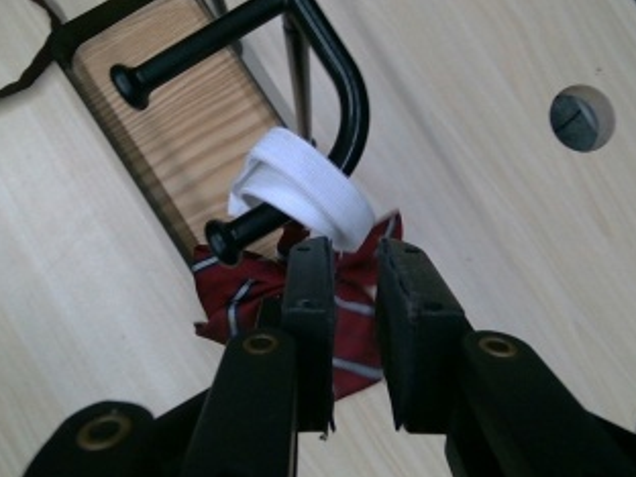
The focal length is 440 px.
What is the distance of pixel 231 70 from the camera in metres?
0.294

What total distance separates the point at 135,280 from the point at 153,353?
50 mm

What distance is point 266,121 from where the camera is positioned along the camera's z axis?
0.294 meters

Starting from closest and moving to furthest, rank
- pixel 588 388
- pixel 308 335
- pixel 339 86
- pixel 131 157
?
1. pixel 308 335
2. pixel 339 86
3. pixel 131 157
4. pixel 588 388

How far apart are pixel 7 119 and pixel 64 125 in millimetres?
38

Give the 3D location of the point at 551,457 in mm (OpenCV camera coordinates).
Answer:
(25, 24, 48)

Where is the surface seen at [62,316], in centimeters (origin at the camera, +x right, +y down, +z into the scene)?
(-16.9, 5.2, 28.7)

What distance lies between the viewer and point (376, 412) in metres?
0.300

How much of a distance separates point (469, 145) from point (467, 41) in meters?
0.076

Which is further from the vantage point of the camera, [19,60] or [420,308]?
[19,60]

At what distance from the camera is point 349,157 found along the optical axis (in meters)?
0.108

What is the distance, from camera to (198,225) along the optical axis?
0.945ft

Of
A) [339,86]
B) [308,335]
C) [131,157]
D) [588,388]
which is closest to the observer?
[308,335]

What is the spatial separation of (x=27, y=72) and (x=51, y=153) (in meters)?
0.054

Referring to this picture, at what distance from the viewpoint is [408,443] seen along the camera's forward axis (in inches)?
11.81

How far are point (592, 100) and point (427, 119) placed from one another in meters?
0.129

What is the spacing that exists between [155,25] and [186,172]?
102 mm

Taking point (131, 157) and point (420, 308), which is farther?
point (131, 157)

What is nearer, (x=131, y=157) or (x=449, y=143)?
(x=131, y=157)

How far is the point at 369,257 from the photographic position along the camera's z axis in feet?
0.945

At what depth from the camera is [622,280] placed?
31.6 centimetres

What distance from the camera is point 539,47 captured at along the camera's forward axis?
32.3cm

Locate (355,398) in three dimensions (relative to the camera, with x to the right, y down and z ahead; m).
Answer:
(0.025, 0.108, 0.300)
